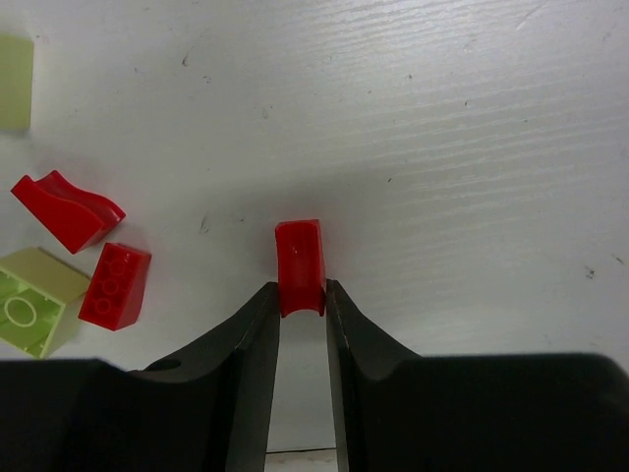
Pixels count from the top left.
From the camera's viewpoint, should the lime green brick located at (x=16, y=49) be moved right or left to close the sideways gap to the red lego located at (x=112, y=304)?
Answer: right
Which side of the red lego located at (x=112, y=304), right or left in the image, would need padding to protect it from a sideways knock against the lime green brick located at (x=16, y=49)?
Answer: left
